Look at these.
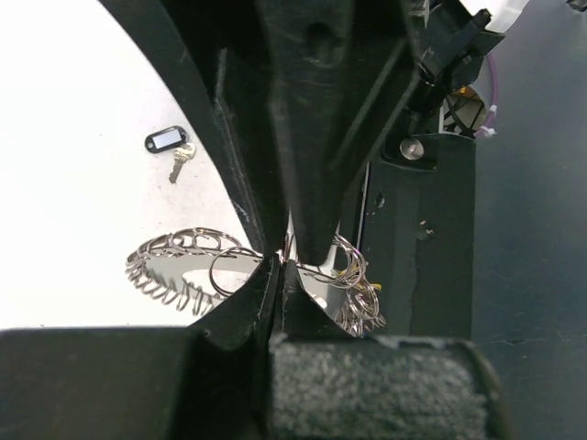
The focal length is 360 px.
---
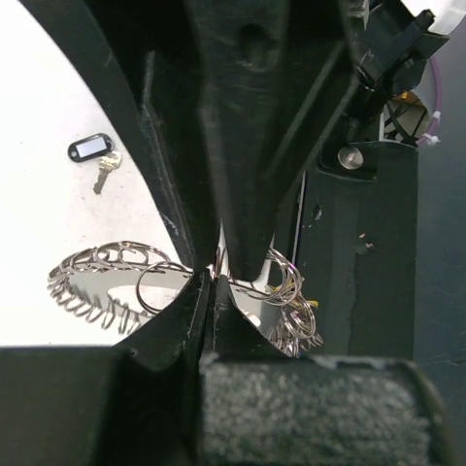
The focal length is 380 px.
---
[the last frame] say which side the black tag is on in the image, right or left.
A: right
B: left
B: left
